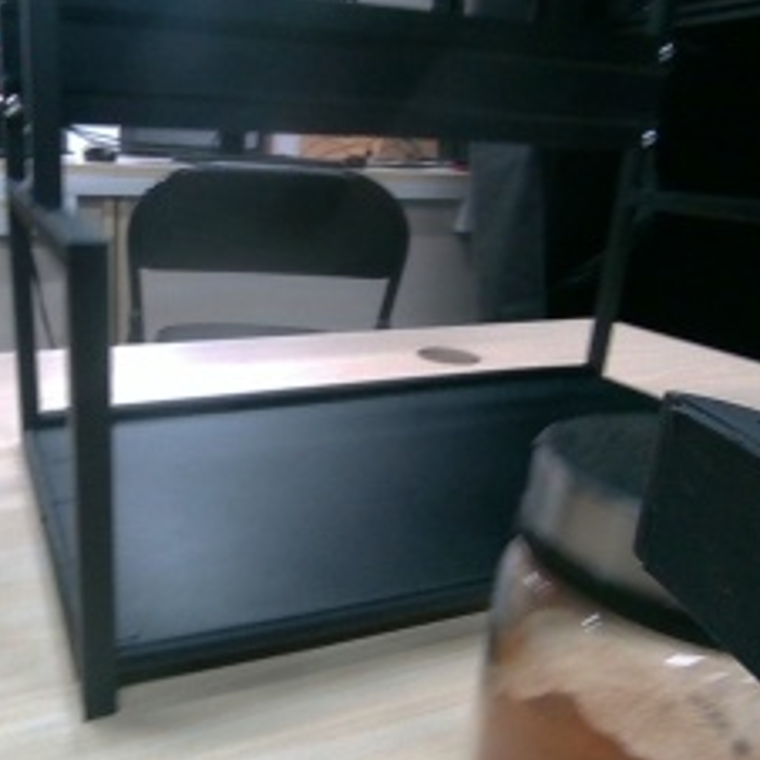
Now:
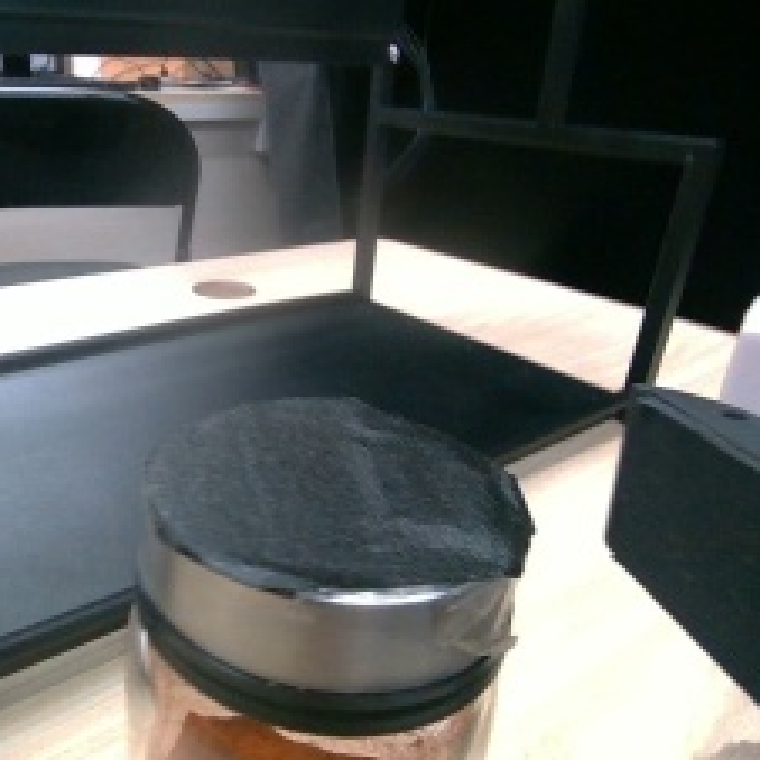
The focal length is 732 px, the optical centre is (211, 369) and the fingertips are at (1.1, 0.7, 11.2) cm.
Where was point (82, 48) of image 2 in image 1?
[326, 129]
